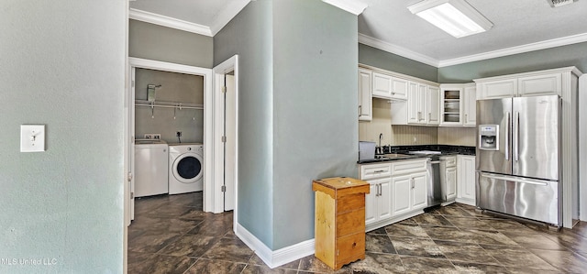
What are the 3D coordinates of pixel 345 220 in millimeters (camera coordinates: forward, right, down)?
(2254, 449, 723)

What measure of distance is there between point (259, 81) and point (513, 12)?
10.1ft

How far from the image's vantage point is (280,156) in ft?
7.64

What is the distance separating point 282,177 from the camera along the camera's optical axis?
2344 millimetres

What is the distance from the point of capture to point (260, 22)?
97.7 inches

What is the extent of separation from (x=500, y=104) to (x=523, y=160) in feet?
2.66

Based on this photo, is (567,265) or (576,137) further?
(576,137)

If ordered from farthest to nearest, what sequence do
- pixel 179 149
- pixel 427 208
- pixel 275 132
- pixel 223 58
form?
pixel 179 149 > pixel 427 208 > pixel 223 58 > pixel 275 132

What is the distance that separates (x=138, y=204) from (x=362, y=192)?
11.7 feet

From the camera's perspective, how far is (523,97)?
346cm

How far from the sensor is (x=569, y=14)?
3.07 m

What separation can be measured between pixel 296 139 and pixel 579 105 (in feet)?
13.8

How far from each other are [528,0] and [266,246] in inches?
146

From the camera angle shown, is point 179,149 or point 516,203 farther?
point 179,149

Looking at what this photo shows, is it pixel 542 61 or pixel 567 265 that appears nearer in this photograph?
pixel 567 265

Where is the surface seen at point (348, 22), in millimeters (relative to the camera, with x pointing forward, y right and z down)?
(2887, 606, -1272)

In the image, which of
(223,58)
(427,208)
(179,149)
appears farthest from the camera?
(179,149)

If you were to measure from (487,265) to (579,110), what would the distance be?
3041 millimetres

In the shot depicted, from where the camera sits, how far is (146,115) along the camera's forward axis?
507 centimetres

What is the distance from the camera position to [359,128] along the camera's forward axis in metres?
3.96

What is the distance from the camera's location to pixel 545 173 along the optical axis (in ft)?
11.0

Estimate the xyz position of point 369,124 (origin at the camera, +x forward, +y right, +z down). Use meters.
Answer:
(4.10, 1.19, -0.20)

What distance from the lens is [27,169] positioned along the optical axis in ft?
3.78
